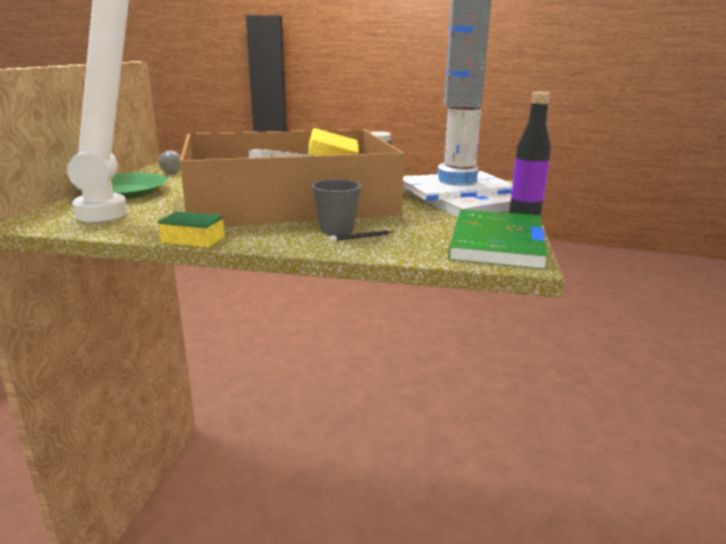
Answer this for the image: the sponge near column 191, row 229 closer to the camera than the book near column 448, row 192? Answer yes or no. Yes.
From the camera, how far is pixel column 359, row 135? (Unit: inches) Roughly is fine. About 50 inches.
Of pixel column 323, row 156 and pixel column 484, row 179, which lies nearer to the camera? Pixel column 323, row 156.
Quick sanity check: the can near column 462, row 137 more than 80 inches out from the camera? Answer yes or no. No.
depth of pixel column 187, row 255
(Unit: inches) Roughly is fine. About 35 inches.
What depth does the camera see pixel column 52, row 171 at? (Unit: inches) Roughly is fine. About 43 inches.
